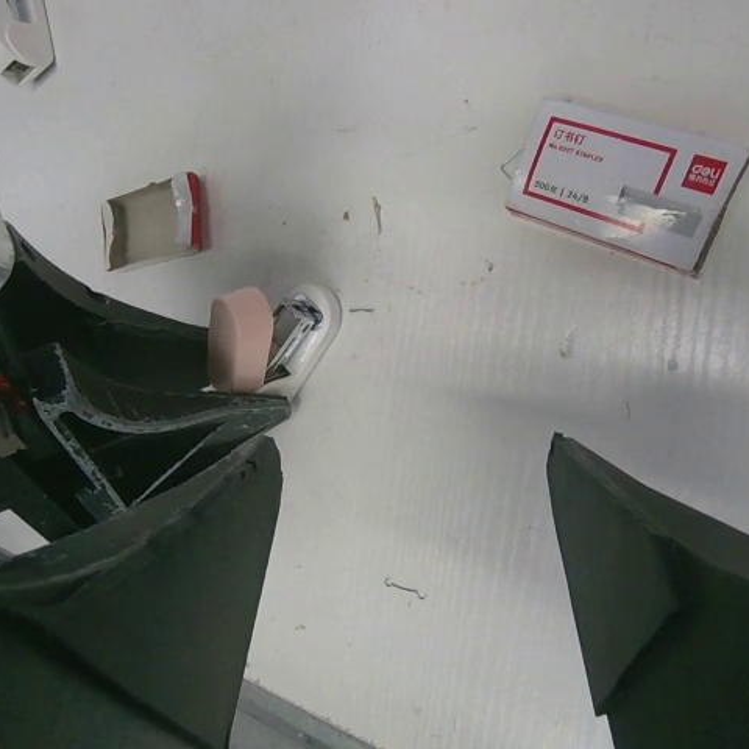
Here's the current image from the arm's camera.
- Exercise: find the lateral displacement from the fingertips to the red-and-white cardboard box at (642, 188).
[A] right: 0.071 meters [B] left: 0.071 meters
- [A] right: 0.071 meters
- Question for the scene: gripper goes 0.044 meters ahead in its facing direction — is the red-and-white cardboard box at (642, 188) still beyond it?
[A] Yes [B] No
- [A] Yes
